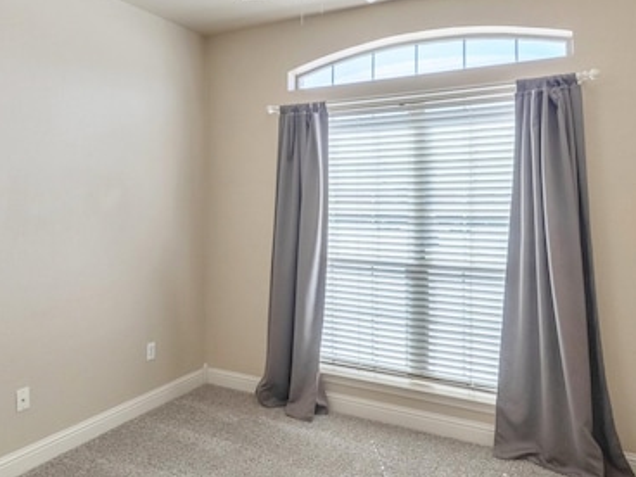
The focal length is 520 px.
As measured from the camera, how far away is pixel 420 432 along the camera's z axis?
3177 millimetres

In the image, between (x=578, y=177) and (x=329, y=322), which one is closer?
(x=578, y=177)

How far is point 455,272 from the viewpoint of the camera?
308cm

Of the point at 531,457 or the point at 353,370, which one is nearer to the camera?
the point at 531,457

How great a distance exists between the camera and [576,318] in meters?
2.63

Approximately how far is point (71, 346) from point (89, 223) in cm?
69

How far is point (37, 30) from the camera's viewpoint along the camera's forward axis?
2.59 meters

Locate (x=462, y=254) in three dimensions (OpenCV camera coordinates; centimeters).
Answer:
(84, 8, 305)

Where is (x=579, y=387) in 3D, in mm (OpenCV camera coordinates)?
(1263, 711, 2617)

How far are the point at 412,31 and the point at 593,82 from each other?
1.04 m

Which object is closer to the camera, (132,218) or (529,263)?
(529,263)

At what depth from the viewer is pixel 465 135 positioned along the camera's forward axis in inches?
117

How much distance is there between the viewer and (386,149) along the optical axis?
127 inches

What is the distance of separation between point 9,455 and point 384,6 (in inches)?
127

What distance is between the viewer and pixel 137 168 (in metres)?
3.27

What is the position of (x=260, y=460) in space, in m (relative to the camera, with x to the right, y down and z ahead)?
(-0.31, 1.16, 2.82)

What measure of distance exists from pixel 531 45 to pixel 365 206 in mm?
1339

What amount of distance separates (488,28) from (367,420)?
96.5 inches

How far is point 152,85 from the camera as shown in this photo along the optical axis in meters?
3.34

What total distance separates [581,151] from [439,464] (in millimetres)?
1763

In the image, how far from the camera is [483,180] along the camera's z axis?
116 inches
